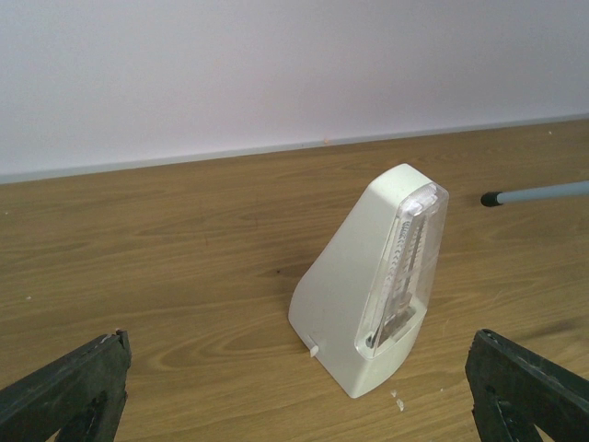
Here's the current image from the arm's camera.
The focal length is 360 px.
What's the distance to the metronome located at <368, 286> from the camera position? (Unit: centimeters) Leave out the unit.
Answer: 24.8
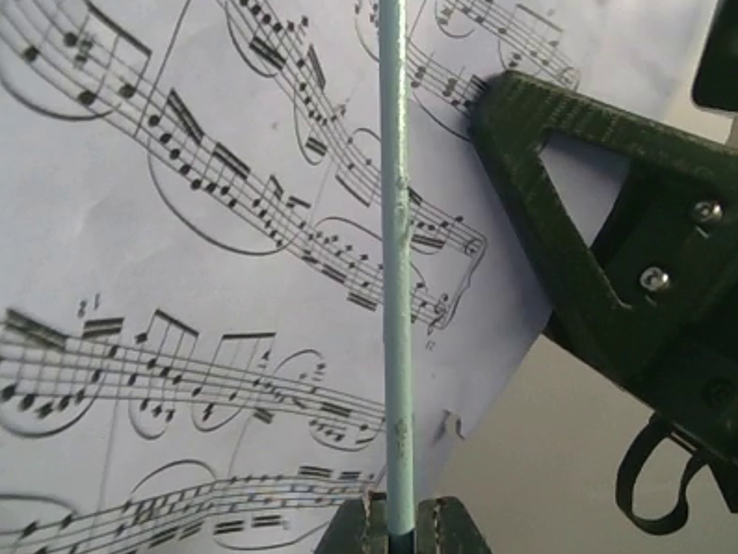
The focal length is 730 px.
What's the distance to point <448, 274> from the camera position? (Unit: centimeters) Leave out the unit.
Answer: 16.6
